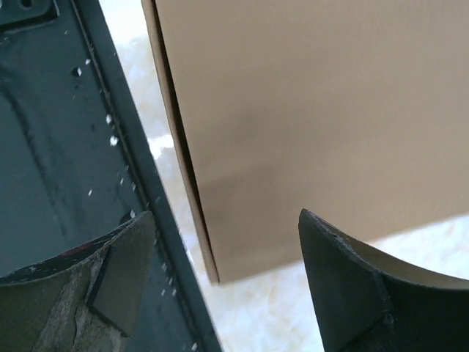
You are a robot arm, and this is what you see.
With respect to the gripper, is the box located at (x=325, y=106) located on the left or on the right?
Right.

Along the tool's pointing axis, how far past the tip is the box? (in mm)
77 mm.

